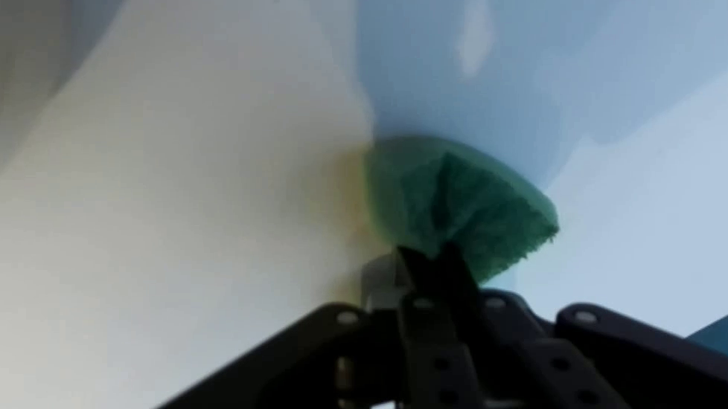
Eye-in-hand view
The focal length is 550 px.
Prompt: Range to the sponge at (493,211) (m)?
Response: 0.162 m

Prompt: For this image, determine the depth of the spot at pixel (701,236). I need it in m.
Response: 0.210 m

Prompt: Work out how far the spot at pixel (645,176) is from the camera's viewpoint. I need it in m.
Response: 0.193 m

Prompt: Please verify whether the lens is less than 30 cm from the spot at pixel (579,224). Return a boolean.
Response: True

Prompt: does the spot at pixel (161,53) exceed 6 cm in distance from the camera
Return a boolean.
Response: True

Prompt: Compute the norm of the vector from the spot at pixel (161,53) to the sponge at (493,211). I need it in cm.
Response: 10.2 cm

